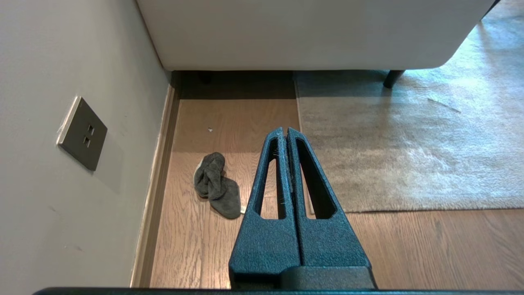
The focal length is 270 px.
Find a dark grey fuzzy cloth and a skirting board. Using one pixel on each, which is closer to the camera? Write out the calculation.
Dark grey fuzzy cloth: pixel (217, 187), depth ≈ 69.1 cm
Skirting board: pixel (142, 265), depth ≈ 60.4 cm
Comparison: 60.4 < 69.1
Closer: skirting board
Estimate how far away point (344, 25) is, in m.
0.661
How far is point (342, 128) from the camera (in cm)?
86.0
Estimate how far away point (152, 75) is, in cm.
70.3
